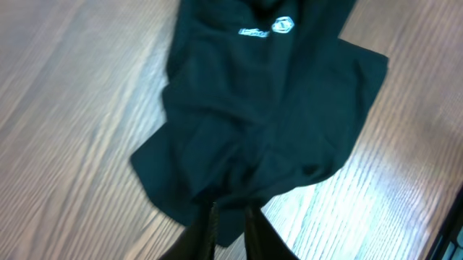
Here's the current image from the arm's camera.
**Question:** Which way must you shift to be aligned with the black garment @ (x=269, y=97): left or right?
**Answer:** right

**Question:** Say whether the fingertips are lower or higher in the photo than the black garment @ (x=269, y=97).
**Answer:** lower

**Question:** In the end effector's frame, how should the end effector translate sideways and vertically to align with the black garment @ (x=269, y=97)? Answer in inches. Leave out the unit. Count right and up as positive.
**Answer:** 2.0, -1.0

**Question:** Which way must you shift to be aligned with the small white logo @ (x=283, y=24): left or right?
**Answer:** right

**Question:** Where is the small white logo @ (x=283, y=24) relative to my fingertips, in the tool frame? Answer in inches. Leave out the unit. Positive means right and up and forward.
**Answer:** 2.8, 2.4, 11.0

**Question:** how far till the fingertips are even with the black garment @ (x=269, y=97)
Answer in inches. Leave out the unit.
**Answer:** 9.1

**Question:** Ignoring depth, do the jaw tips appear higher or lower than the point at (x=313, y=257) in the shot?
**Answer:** higher

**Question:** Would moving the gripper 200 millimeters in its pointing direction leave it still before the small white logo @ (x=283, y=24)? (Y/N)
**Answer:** Y

